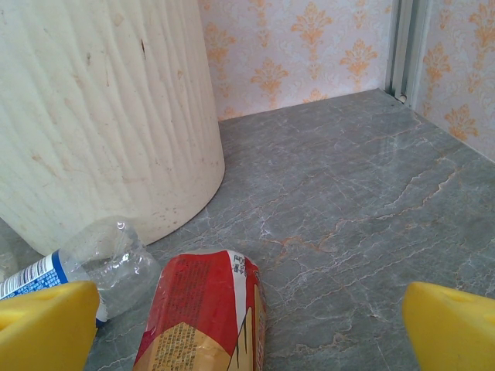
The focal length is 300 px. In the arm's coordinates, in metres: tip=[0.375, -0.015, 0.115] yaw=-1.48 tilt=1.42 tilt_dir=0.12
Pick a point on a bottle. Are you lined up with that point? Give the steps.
Bottle: at (105, 254)
Where the gripper would land if lowered vertically: below the image
Offset right in the image: about -0.102 m
Offset up in the image: about 0.074 m
Image right, in the arm's axes = (cos(yaw), sin(yaw)) = (cos(-1.48), sin(-1.48)) = (0.091, -0.996)
Image up, in the arm's axes = (-sin(yaw), cos(yaw)) = (0.996, 0.091)
Move = offset right * image right + offset up * image up = -0.102 * (0.091, -0.996) + 0.074 * (0.996, 0.091) = (0.064, 0.108) m
New position = tip + move = (0.375, -0.015) + (0.064, 0.108) = (0.439, 0.093) m
Length of the move = sqrt(0.064^2 + 0.108^2) = 0.126 m
Lined up (within 0.02 m)? 0.126 >= 0.02, so no
